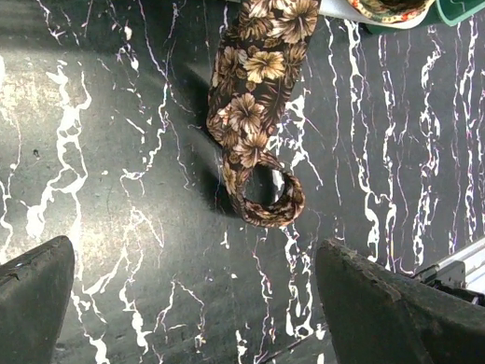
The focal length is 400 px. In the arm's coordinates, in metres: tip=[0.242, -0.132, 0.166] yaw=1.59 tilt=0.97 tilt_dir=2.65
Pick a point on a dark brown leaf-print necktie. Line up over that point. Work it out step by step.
Dark brown leaf-print necktie: pixel (263, 48)
Where the gripper would land: (65, 209)
Error right in the image ≈ 0.091 m
Error up in the image ≈ 0.100 m
Image right, in the arm's axes = (cos(yaw), sin(yaw)) = (cos(1.59), sin(1.59)) = (-0.019, 1.000)
Image up, in the arm's axes = (-sin(yaw), cos(yaw)) = (-1.000, -0.019)
Move = error right × image right + error up × image up = 0.091 × (-0.019, 1.000) + 0.100 × (-1.000, -0.019) = (-0.102, 0.089) m
Goal = tip + move = (0.242, -0.132) + (-0.102, 0.089) = (0.140, -0.043) m
Distance to move = √((-0.102)² + 0.089²) = 0.135 m
Lined up before the move (within 0.02 m)? 0.135 ≥ 0.02, so no
